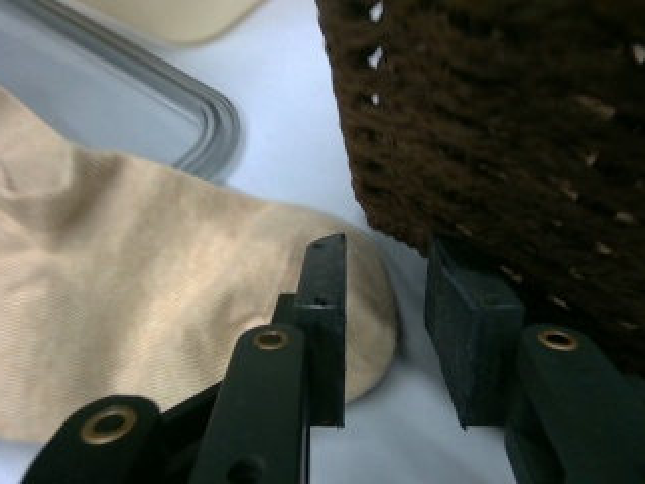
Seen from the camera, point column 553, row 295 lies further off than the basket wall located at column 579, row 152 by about 3.3 cm.
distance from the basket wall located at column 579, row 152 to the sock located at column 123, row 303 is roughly 10.9 cm
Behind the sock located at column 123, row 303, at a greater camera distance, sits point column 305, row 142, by 5.0 cm.
